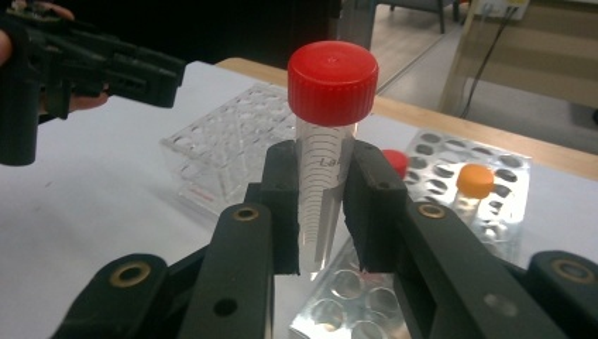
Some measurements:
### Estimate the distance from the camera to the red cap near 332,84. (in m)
0.064

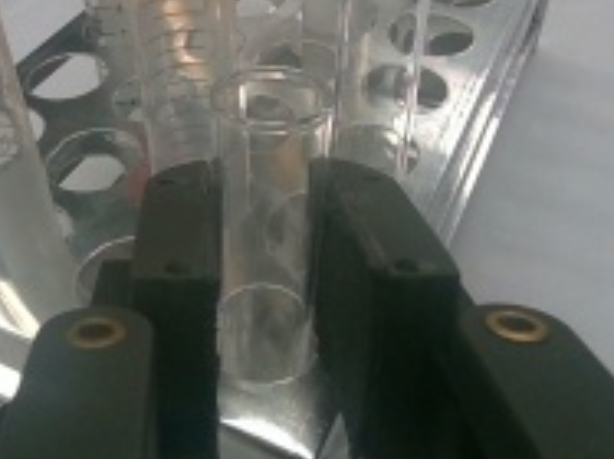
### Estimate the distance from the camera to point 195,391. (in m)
0.078

